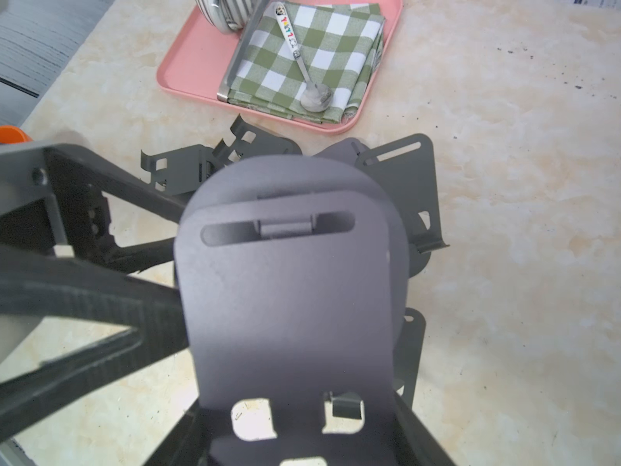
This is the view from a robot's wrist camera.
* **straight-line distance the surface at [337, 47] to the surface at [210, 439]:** 389 millimetres
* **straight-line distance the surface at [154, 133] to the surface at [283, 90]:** 190 millimetres
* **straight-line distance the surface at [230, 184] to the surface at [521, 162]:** 319 millimetres
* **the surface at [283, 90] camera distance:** 334 millimetres
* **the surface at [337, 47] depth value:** 342 millimetres
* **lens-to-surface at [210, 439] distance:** 66 millimetres
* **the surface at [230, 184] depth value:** 72 millimetres
